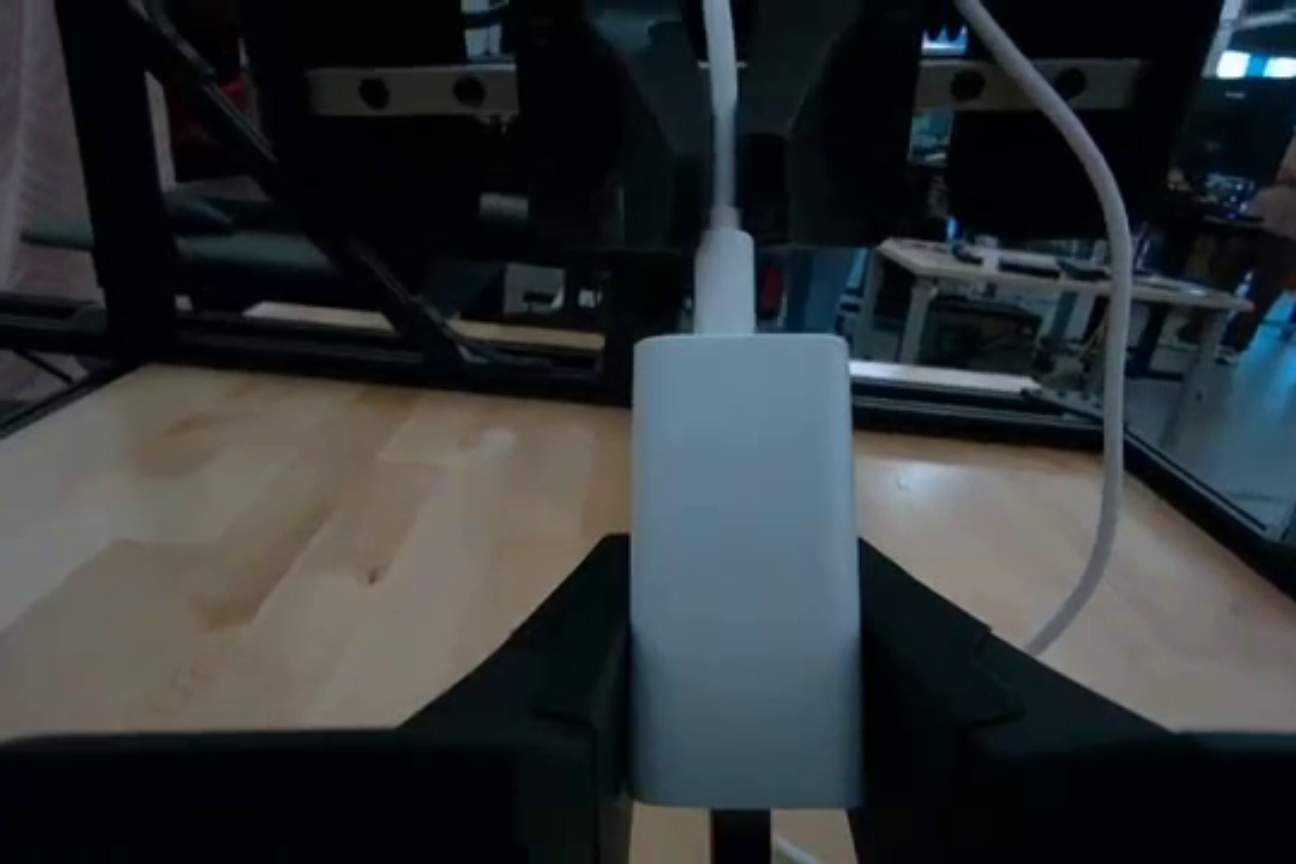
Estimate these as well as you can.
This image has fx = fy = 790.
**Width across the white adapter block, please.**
around 0.9 in

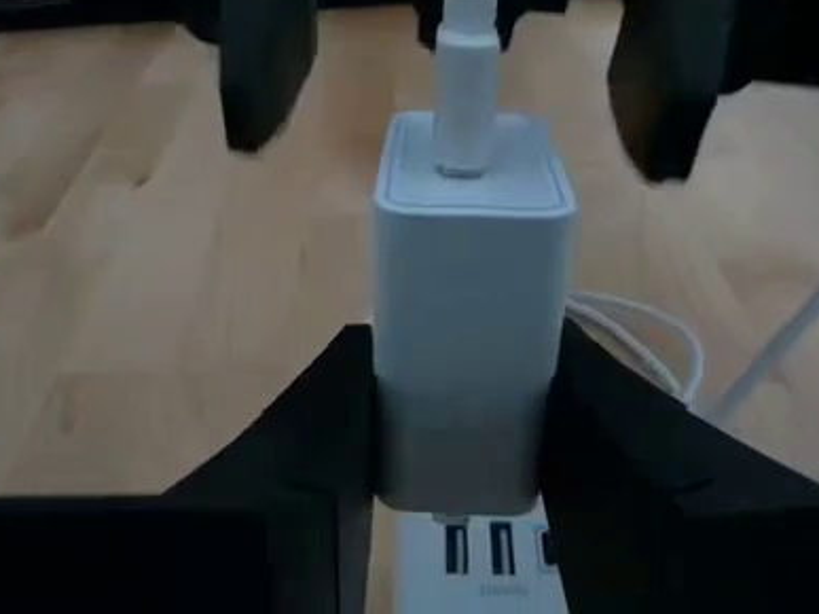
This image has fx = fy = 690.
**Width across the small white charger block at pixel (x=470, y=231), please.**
around 0.9 in

